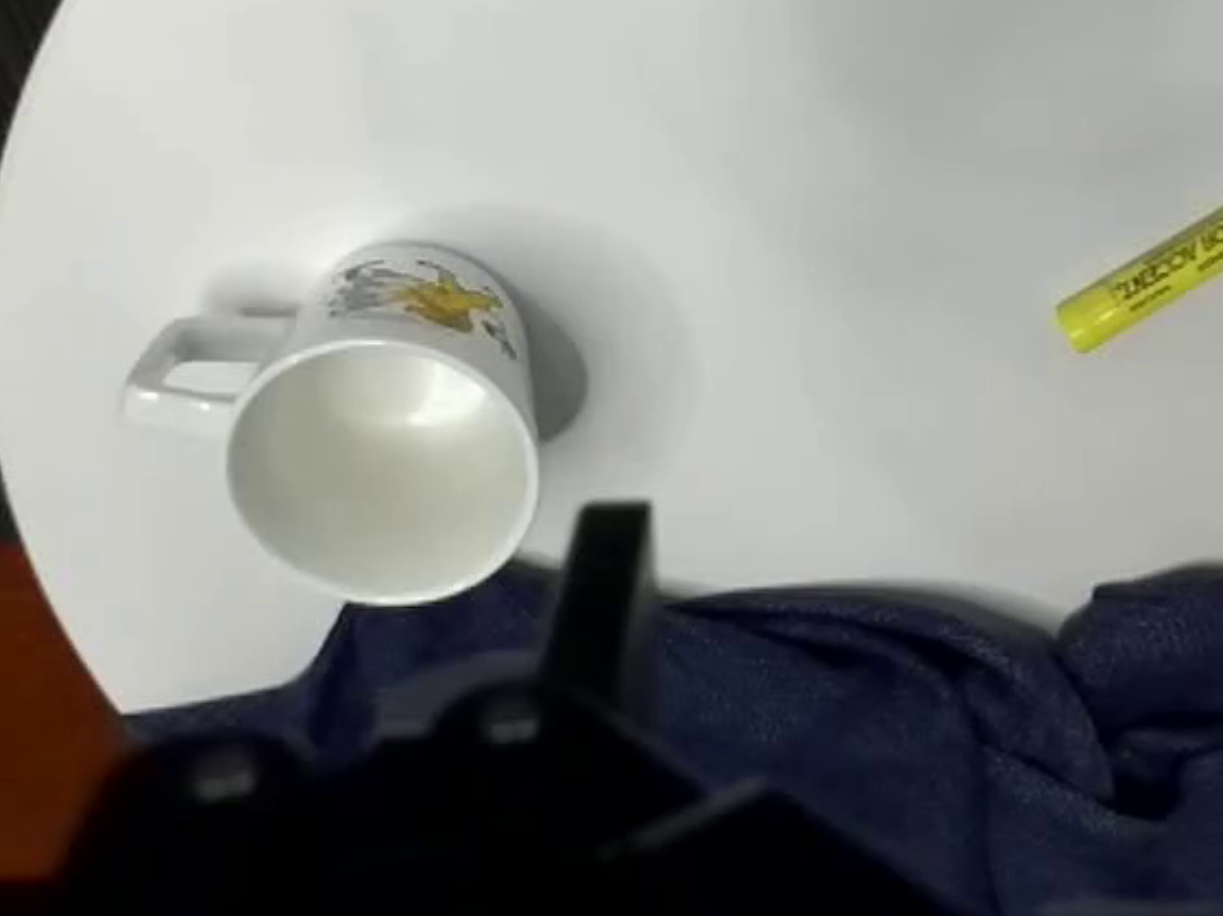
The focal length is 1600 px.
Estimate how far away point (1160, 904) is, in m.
0.644
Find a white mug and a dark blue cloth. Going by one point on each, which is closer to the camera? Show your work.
White mug: pixel (376, 406), depth ≈ 56.6 cm
Dark blue cloth: pixel (1178, 755), depth ≈ 63.5 cm
Depths: 56.6 < 63.5
Answer: white mug
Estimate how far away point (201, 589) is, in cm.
59.1
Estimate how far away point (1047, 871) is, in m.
0.629
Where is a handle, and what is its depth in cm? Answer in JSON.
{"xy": [219, 336], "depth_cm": 53.0}
